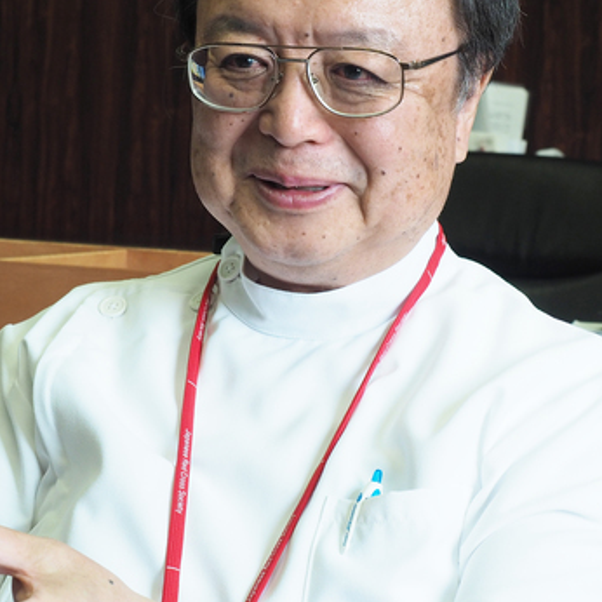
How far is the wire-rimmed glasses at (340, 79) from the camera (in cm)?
137.1
